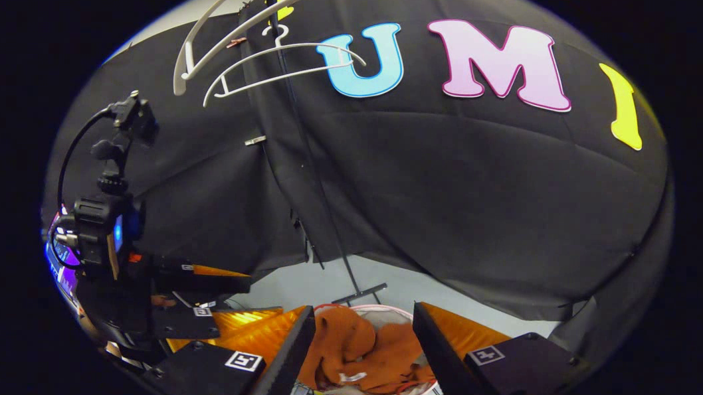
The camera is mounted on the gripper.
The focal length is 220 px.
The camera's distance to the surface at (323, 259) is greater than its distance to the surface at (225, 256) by 272 mm.
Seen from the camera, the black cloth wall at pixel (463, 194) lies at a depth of 595 mm.
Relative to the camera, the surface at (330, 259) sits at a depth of 1294 mm.
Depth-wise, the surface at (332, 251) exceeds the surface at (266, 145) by 309 mm.
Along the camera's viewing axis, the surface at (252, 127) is 909 mm out.
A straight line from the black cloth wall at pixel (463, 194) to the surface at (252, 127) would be 970 mm long.
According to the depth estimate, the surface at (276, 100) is 838 mm from the camera.
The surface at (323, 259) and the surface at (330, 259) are 43 mm apart.
